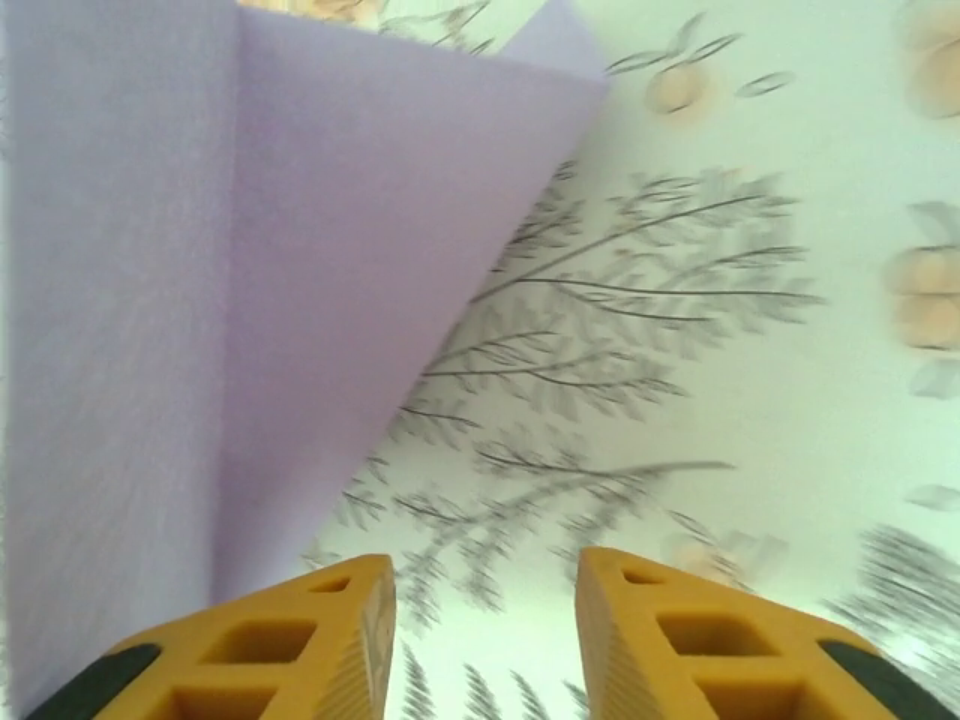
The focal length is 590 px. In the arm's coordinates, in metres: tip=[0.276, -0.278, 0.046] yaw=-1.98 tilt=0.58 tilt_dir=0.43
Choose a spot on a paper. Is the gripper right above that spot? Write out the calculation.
Paper: pixel (264, 203)
Where the gripper would land: (561, 511)
Error right in the picture: about -0.053 m
Error up in the picture: about 0.066 m
Picture right, in the arm's axes = (cos(yaw), sin(yaw)) = (cos(-1.98), sin(-1.98)) = (-0.398, -0.917)
Picture up, in the arm's axes = (-sin(yaw), cos(yaw)) = (0.917, -0.398)
Move = error right * picture right + error up * picture up = -0.053 * (-0.398, -0.917) + 0.066 * (0.917, -0.398) = (0.082, 0.022) m
Goal = tip + move = (0.276, -0.278) + (0.082, 0.022) = (0.358, -0.256) m
Distance to move = sqrt(0.082^2 + 0.022^2) = 0.085 m
Lined up (within 0.02 m)? 0.085 >= 0.02, so no
